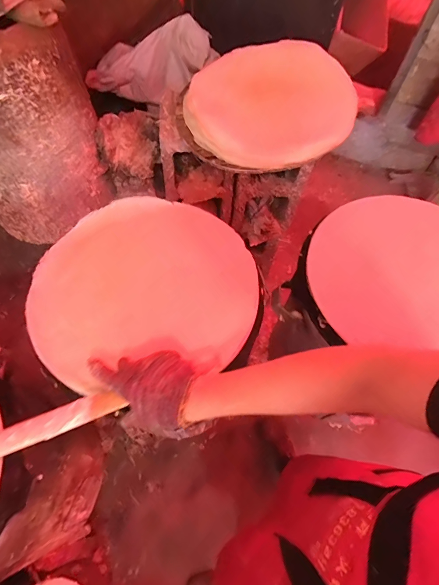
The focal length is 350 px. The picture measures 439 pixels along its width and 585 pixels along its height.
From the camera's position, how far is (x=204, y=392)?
443mm

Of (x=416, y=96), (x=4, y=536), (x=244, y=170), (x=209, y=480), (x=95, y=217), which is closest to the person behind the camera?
(x=4, y=536)

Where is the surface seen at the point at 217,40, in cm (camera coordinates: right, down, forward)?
(-0.8, -97.3, 135.4)

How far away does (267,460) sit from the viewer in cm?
115.8

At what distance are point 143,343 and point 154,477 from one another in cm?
82.2

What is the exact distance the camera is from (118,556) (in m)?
1.061

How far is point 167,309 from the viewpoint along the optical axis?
0.582 m

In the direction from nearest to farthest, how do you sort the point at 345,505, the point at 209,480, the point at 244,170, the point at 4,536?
the point at 345,505 < the point at 4,536 < the point at 244,170 < the point at 209,480

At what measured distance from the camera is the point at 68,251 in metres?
0.624

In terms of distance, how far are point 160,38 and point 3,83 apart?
28.09 inches

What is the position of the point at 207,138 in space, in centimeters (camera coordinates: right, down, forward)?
(-2.6, -34.0, 77.3)

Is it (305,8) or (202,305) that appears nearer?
(202,305)

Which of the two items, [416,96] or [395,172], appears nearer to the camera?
[416,96]

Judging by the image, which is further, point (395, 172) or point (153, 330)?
point (395, 172)

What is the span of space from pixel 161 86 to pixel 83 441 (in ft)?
3.773

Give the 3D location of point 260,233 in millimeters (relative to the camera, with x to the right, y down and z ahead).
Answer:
(125, -181, 1077)

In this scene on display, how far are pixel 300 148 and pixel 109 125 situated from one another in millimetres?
502

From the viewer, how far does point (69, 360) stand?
520mm

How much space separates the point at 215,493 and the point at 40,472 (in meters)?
0.756

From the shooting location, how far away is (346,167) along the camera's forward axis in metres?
1.809

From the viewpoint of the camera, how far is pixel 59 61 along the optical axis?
2.325 ft

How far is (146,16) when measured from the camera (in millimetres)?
1463

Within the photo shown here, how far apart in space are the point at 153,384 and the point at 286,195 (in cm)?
72.3
